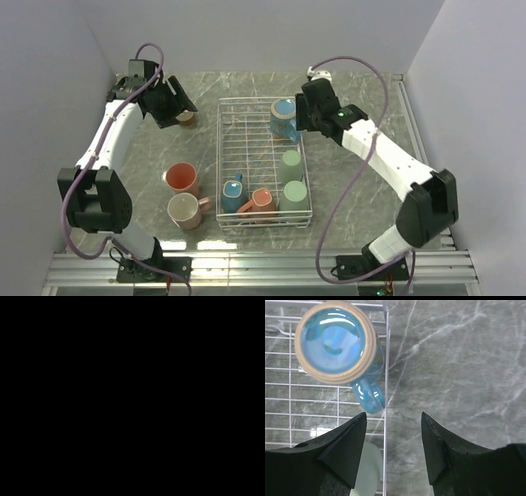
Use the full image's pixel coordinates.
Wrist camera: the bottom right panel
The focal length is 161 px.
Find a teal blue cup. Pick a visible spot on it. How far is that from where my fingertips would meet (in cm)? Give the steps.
Where the fingertips would meet: pixel (392, 416), depth ~ 14.9 cm
Teal blue cup: pixel (335, 342), depth ~ 15.5 cm
Forward = object depth - fingertip depth = 15.5 - 14.9 = 0.6 cm
Right of the fingertips ~ -5.6 cm
Down from the fingertips ~ -7.2 cm
Distance = sqrt(forward**2 + right**2 + down**2) = sqrt(0.6**2 + (-5.6)**2 + (-7.2)**2) = 9.1 cm
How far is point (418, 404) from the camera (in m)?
0.319
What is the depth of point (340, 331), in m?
0.155
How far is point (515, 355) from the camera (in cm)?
31.3
